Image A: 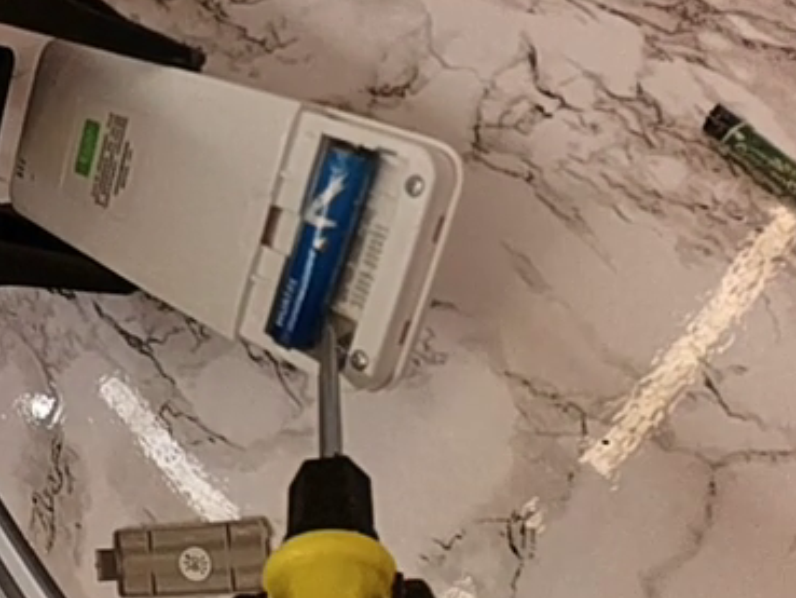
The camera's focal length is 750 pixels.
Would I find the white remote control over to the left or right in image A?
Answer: Left.
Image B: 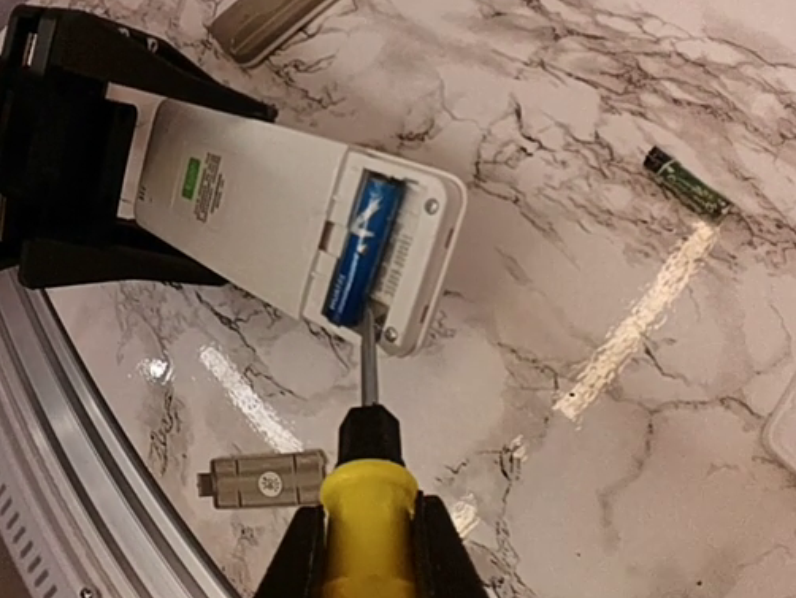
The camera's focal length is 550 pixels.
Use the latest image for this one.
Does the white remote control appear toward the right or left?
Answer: Left.
